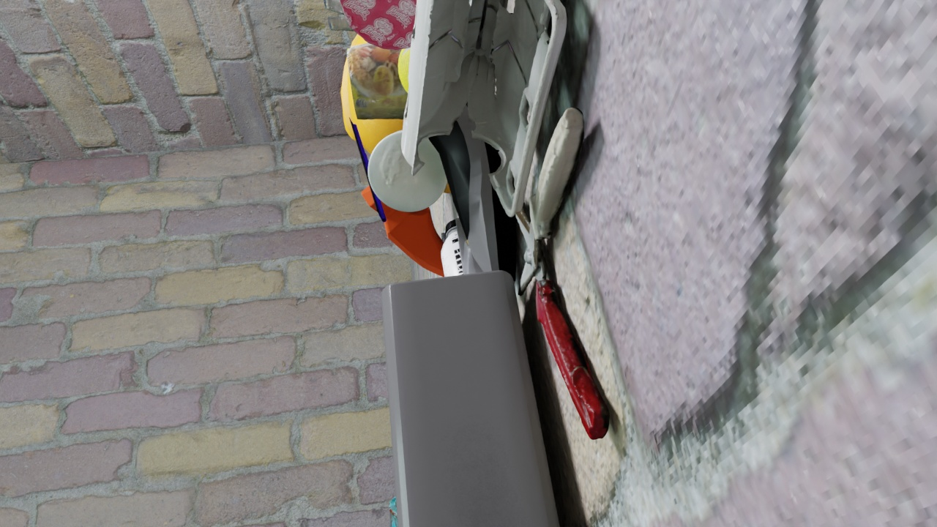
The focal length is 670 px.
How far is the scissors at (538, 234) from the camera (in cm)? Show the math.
Opposite edges: (563, 112), (590, 439)
True span parallel to the image plane ≈ 17.1 cm
Span in pixels = √((590 − 563)² + (439 − 112)²) = 328 px
Distance from the camera = focal length × true span / span in pixels = 670 × 17.1 / 328 = 34.9 cm
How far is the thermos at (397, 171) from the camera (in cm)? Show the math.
Opposite edges: (401, 131), (401, 211)
True span parallel to the image plane ≈ 7.7 cm
Span in pixels = 211 − 131 = 80 px
Distance from the camera = focal length × true span / span in pixels = 670 × 7.7 / 80 = 64.5 cm
